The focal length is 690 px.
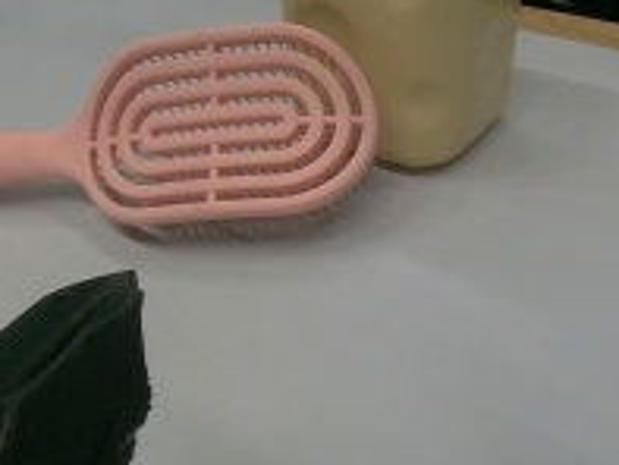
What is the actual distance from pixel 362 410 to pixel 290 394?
22 mm

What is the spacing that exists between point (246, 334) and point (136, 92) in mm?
111

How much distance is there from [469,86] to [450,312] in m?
0.10

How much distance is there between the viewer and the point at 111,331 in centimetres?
8.1

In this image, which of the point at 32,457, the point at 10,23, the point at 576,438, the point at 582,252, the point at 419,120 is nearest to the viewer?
the point at 32,457

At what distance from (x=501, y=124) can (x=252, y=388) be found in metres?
0.19

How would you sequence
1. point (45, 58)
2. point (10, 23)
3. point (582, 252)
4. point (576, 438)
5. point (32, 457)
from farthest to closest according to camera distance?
point (10, 23) > point (45, 58) > point (582, 252) > point (576, 438) > point (32, 457)

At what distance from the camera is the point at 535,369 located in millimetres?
200

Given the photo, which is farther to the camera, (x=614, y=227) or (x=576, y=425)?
(x=614, y=227)

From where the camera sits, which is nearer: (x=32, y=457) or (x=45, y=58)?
(x=32, y=457)

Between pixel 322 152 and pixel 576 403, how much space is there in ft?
0.41

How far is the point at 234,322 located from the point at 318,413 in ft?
0.16

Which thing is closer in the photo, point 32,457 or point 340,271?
point 32,457

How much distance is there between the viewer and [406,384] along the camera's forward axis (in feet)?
0.66

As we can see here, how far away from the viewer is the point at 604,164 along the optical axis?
28.8cm

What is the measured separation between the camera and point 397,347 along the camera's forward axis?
213 millimetres

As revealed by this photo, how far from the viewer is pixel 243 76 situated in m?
0.26

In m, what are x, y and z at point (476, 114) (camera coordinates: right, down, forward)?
(0.071, -0.050, 0.288)

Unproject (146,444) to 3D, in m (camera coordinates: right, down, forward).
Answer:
(-0.045, 0.060, 0.192)

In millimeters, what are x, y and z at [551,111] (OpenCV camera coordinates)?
(119, -59, 331)

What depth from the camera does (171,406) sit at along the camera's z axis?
7.95 inches

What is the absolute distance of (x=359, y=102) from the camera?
0.26 meters

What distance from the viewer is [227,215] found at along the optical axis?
0.25m
